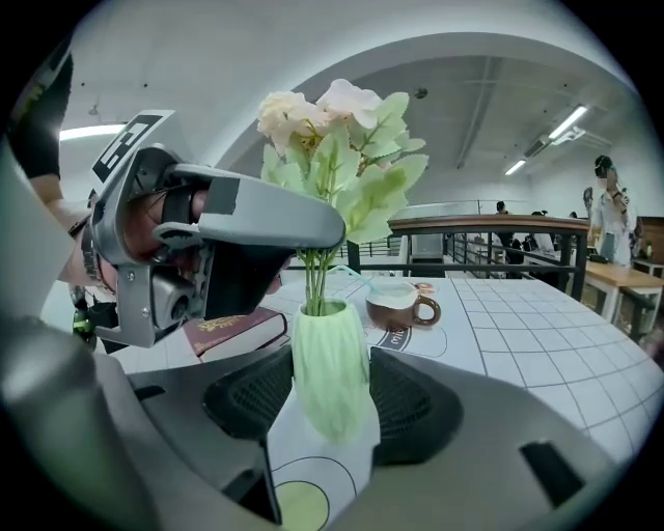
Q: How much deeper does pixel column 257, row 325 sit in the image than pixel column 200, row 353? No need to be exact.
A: about 78 millimetres
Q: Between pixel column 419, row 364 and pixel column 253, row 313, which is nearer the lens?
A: pixel column 419, row 364
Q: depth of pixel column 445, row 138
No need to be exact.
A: about 2608 millimetres
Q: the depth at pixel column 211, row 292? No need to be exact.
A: about 103 millimetres
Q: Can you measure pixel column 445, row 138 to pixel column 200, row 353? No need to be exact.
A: about 4918 millimetres
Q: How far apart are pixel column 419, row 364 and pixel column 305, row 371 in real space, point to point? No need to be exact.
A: about 69 millimetres
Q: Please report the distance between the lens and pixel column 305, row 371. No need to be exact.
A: about 90 millimetres
